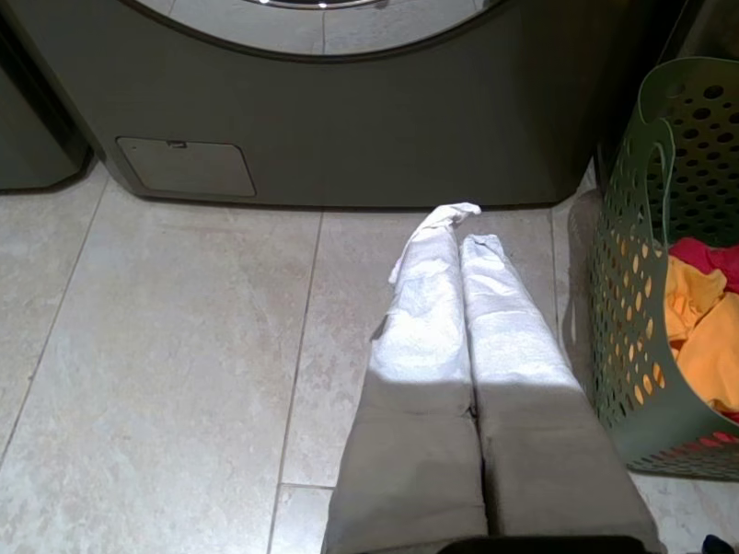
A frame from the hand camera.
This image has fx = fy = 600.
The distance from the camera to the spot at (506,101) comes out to 661 millimetres.
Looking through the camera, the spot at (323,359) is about 769 millimetres away.
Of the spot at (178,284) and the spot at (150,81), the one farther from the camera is the spot at (178,284).
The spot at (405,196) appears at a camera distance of 826 millimetres.
